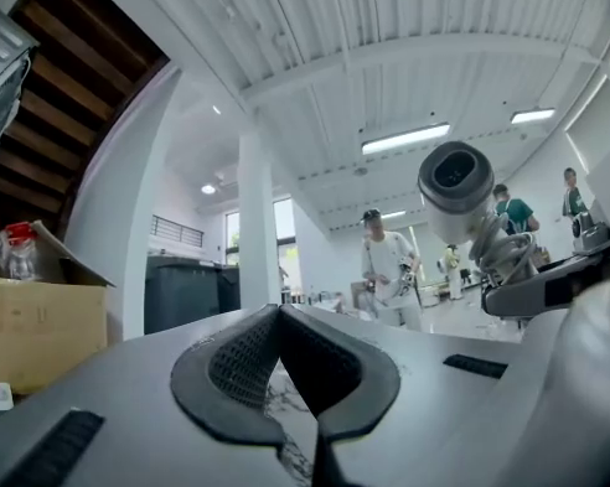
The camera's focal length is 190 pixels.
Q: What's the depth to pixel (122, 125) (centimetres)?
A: Estimated at 104.9 centimetres.
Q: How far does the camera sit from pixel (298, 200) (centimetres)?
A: That's 332.1 centimetres.
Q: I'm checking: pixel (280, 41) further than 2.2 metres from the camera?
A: No.
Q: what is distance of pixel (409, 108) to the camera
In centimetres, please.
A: Somewhere near 187.6 centimetres.
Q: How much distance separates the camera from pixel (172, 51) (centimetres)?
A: Looks like 67.4 centimetres.
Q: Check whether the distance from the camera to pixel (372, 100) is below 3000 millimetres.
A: Yes.
